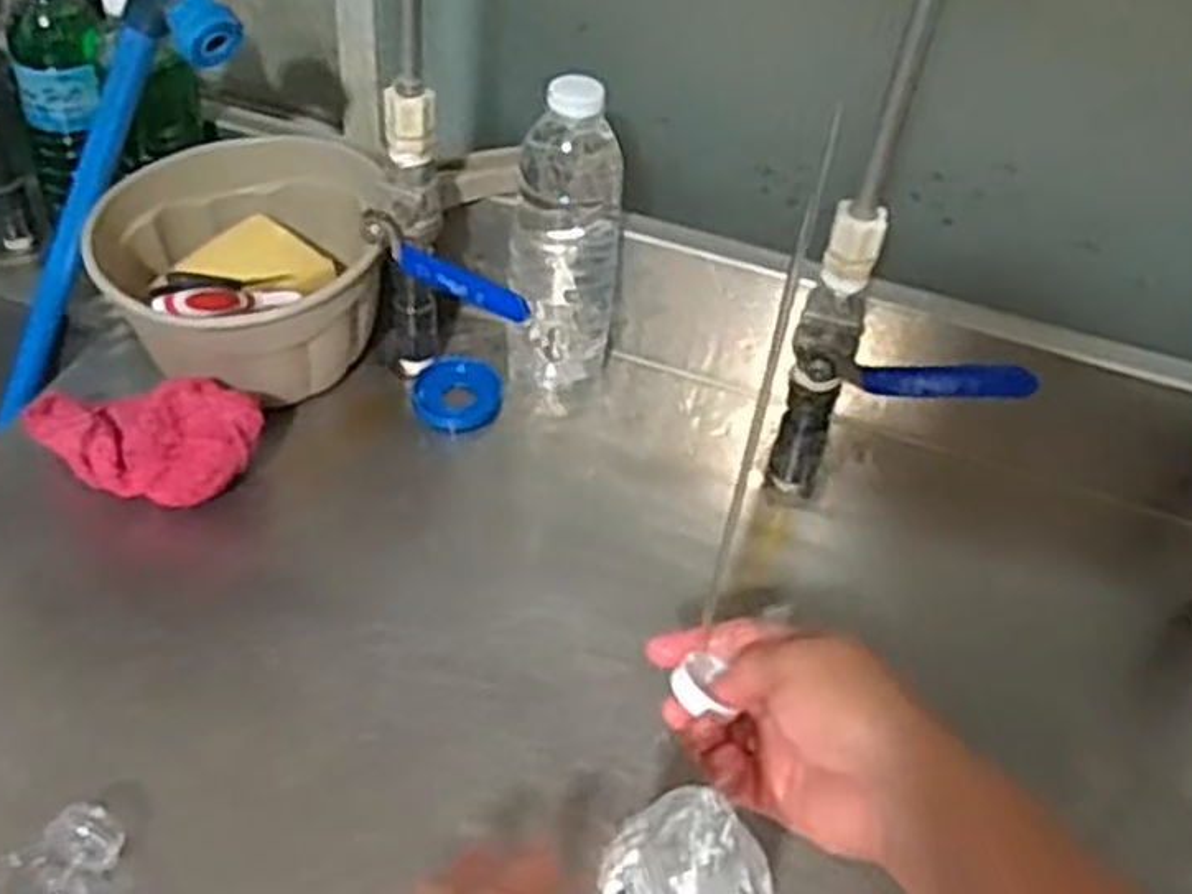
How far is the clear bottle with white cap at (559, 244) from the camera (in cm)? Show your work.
Edges: (578, 74), (555, 414)
Physical span ≈ 20.4 cm
Span in the image = √((578 − 555)² + (414 − 74)²) = 341 px
Focal length ≈ 1200 px
Depth = focal length × physical span / span in the image = 1200 × 20.4 / 341 = 71.8 cm
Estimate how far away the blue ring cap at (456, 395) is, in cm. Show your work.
Edges: (409, 395), (502, 395)
Physical span ≈ 5.9 cm
Span in the image = 502 − 409 = 93 px
Depth = focal length × physical span / span in the image = 1200 × 5.9 / 93 = 76.1 cm
